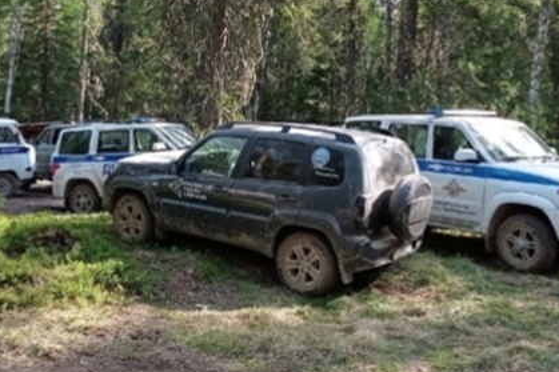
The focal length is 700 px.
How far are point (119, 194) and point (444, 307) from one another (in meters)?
4.42

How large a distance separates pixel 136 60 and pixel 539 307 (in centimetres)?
2239

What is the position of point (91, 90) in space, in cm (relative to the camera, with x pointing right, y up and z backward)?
(-747, 382, -2725)

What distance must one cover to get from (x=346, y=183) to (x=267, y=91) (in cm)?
2412

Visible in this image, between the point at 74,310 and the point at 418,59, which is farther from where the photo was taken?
the point at 418,59

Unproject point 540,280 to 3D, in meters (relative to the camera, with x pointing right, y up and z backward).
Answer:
(3.23, -1.17, -8.99)

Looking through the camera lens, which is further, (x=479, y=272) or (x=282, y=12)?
(x=282, y=12)

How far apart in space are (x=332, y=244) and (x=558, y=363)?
246cm

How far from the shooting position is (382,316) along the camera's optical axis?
749cm

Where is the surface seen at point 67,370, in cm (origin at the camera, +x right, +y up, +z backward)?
(-176, -153, -574)

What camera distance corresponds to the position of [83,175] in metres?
12.7

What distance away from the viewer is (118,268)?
8089 mm

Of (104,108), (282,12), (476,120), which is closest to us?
(476,120)

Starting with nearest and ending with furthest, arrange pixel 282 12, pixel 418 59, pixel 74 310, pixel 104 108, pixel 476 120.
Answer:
pixel 74 310 → pixel 476 120 → pixel 282 12 → pixel 418 59 → pixel 104 108

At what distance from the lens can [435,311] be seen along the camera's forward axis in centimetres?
770

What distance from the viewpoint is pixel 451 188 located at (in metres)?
10.0

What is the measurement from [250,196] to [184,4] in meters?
6.07

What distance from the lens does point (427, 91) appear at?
19.6 meters

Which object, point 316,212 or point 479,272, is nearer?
point 316,212

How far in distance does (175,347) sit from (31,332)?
143cm

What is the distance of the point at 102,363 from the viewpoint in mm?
5958

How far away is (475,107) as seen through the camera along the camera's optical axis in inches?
798

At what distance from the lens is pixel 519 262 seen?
949cm
